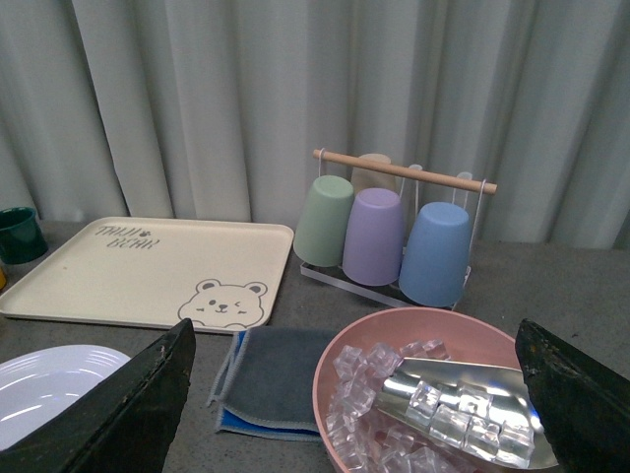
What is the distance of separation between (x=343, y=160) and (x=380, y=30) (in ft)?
0.638

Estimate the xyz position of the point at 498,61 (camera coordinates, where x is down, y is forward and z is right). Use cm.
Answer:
(-25.6, 55.4, 26.1)

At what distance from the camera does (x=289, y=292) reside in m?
0.576

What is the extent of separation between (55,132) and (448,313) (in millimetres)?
676

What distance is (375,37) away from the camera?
0.572 metres

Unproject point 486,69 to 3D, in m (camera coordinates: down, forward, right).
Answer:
(-0.250, 0.565, 0.249)

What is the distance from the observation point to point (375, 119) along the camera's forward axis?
63.2 centimetres

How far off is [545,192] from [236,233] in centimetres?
54.2

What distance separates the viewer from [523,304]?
55.0 cm

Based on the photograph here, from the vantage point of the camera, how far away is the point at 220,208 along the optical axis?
2.369ft

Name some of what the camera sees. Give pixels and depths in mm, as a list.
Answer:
- pink bowl [340,360]: 354 mm

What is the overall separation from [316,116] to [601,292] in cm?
50.0

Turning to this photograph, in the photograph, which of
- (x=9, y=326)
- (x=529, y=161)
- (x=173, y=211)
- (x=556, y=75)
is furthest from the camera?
(x=173, y=211)

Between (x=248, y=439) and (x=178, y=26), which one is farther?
(x=178, y=26)

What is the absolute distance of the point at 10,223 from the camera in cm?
65.7

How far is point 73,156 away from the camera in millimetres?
677

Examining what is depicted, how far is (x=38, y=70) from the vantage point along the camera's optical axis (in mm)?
593

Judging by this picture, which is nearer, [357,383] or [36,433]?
[36,433]
